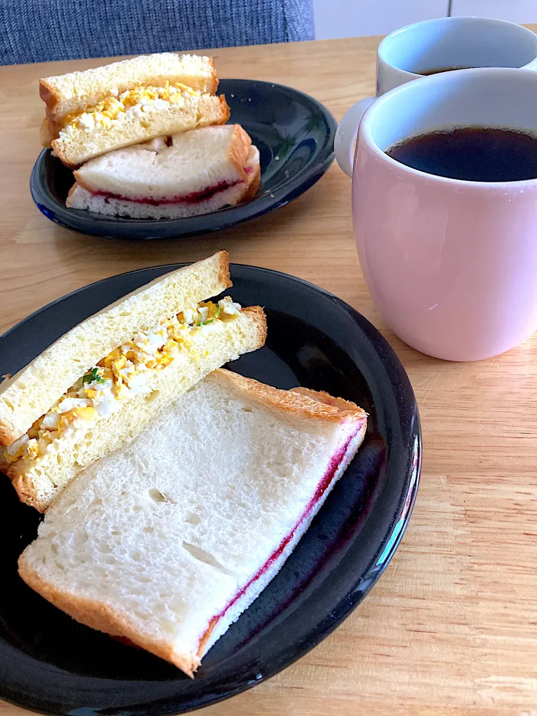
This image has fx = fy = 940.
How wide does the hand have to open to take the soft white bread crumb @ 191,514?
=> roughly 6.7 cm
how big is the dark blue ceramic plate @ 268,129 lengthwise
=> roughly 16.2 cm
